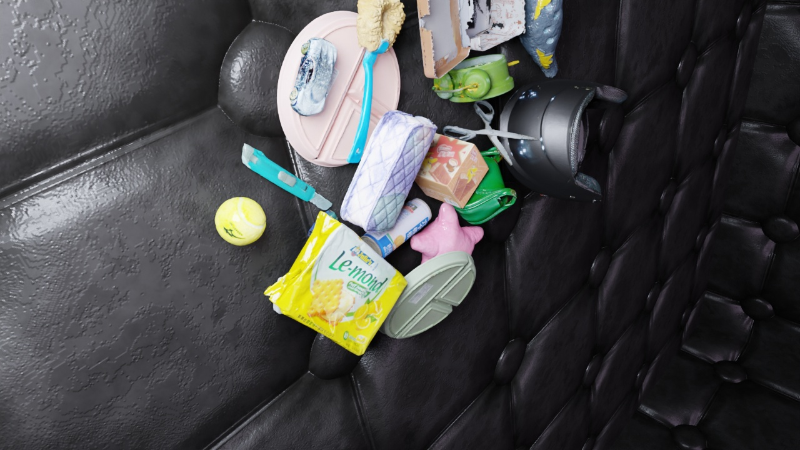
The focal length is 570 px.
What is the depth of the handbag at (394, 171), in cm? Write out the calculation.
Edge pixels: (418, 116), (366, 232)
Actual size: about 20.1 cm
Apparent size = sqrt((418 - 366)^2 + (232 - 116)^2) = 127 px
Depth = focal length * actual size / apparent size = 570 * 20.1 / 127 = 90.2 cm
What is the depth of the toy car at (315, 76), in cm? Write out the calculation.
Edge pixels: (323, 38), (304, 116)
Actual size: about 10.7 cm
Apparent size = sqrt((323 - 304)^2 + (116 - 38)^2) = 80 px
Depth = focal length * actual size / apparent size = 570 * 10.7 / 80 = 76.2 cm
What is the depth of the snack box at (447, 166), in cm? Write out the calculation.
Edge pixels: (466, 141), (441, 201)
Actual size: about 11.8 cm
Apparent size = sqrt((466 - 441)^2 + (201 - 141)^2) = 65 px
Depth = focal length * actual size / apparent size = 570 * 11.8 / 65 = 103.5 cm
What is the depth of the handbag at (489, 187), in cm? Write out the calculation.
Edge pixels: (498, 151), (466, 221)
Actual size: about 14.6 cm
Apparent size = sqrt((498 - 466)^2 + (221 - 151)^2) = 77 px
Depth = focal length * actual size / apparent size = 570 * 14.6 / 77 = 108.1 cm
